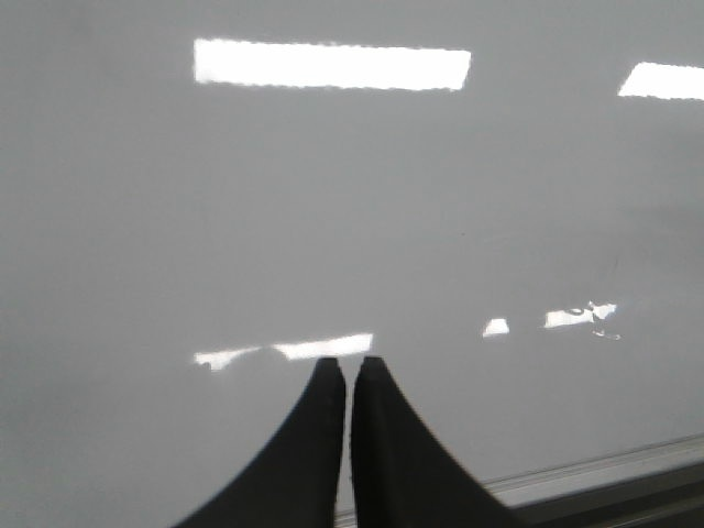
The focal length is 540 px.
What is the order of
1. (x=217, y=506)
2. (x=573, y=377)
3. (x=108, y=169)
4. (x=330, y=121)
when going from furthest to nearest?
(x=573, y=377)
(x=330, y=121)
(x=108, y=169)
(x=217, y=506)

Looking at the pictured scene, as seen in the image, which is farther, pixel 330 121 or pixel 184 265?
pixel 330 121

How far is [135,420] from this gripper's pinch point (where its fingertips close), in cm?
20.4

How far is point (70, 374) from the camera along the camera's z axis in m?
0.27

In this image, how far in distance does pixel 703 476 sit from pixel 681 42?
0.36 meters

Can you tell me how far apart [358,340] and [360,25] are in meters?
0.21

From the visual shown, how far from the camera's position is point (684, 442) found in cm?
39.5

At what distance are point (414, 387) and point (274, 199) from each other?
0.467ft

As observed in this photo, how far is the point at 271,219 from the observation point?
1.055ft

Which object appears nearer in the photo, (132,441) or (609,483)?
(132,441)

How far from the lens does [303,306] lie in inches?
12.52

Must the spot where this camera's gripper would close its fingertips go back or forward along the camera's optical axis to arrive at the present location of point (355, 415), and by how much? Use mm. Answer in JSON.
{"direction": "back", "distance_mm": 19}

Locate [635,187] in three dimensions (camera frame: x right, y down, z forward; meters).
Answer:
(0.220, -0.043, 0.427)

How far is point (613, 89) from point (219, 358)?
365 millimetres

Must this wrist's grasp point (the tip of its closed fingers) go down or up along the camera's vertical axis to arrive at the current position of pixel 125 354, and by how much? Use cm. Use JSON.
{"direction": "down", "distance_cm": 2.5}

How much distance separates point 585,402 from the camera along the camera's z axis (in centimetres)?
37.3

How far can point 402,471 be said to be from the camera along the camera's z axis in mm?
73

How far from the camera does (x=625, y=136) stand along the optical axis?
0.43 meters

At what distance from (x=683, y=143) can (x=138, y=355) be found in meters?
0.45

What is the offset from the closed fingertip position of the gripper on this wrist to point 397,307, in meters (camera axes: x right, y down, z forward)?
(0.028, 0.008, 0.222)

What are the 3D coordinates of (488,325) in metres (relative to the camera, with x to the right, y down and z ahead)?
(0.090, 0.055, 0.358)

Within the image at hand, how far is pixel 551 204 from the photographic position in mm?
396

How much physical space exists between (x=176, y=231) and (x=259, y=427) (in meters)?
0.12

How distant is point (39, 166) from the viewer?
0.935ft

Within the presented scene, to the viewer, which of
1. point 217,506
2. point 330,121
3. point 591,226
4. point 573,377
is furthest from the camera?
point 591,226

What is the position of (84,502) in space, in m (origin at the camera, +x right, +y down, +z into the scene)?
(-0.130, 0.126, 0.264)

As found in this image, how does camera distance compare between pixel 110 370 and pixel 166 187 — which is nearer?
pixel 110 370
